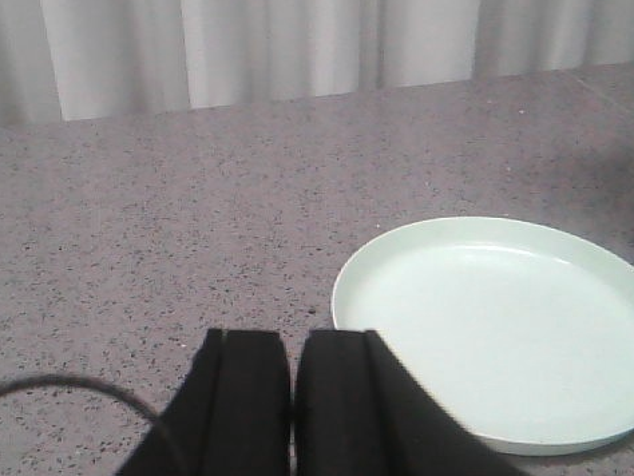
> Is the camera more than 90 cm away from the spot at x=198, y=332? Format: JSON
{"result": false}
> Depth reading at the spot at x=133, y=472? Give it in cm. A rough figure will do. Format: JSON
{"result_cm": 7}
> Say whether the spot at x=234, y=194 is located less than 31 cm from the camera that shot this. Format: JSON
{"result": false}
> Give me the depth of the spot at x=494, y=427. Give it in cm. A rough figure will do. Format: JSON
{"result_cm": 32}
